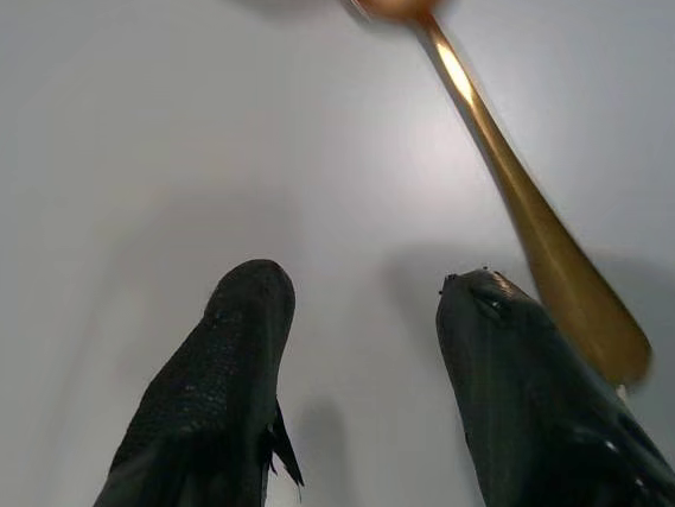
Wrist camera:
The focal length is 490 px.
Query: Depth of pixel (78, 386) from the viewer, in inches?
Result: about 6.7 in
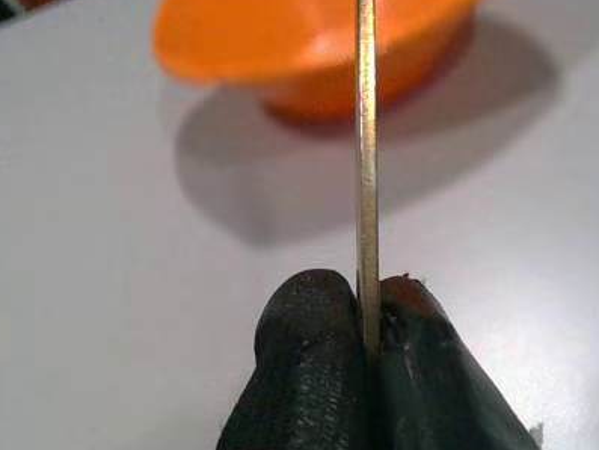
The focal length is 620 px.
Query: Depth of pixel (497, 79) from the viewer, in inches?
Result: about 11.6 in
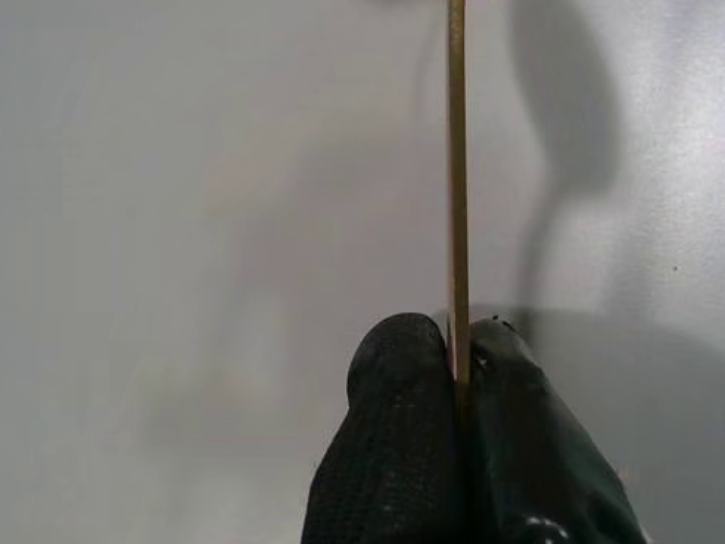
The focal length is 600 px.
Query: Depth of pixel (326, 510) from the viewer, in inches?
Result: about 2.5 in
